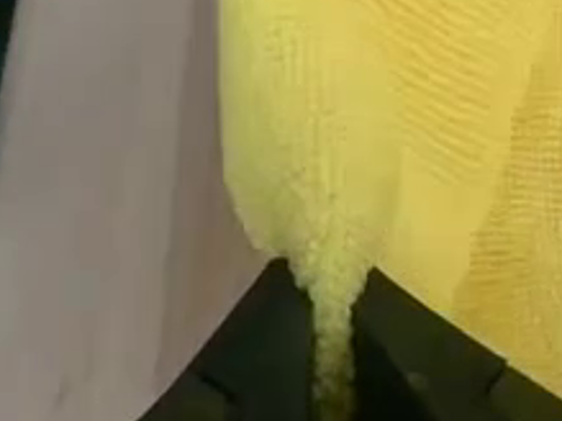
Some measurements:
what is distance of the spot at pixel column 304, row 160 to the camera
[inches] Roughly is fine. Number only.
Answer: 4
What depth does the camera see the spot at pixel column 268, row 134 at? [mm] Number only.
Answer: 113
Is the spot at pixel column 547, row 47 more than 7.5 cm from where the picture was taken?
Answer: yes
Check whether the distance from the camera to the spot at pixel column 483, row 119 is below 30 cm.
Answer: yes
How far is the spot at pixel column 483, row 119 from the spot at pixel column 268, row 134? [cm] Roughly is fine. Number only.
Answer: 4
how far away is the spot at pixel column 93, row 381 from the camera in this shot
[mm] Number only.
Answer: 205
